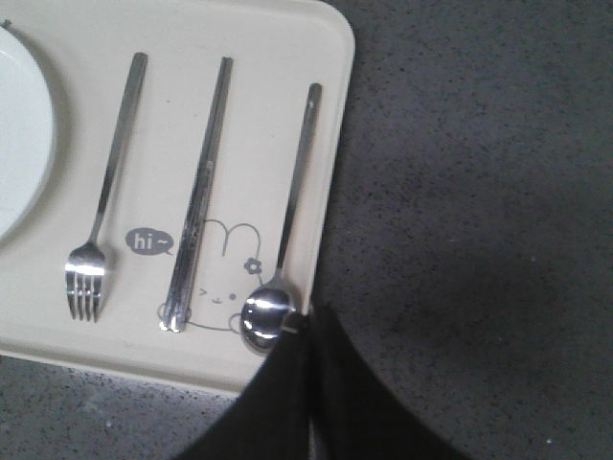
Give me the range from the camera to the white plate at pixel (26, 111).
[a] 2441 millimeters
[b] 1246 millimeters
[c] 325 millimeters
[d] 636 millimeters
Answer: c
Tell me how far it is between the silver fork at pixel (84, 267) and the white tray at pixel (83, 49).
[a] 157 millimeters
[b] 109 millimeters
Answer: a
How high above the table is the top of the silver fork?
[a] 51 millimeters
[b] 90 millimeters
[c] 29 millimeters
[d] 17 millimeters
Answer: d
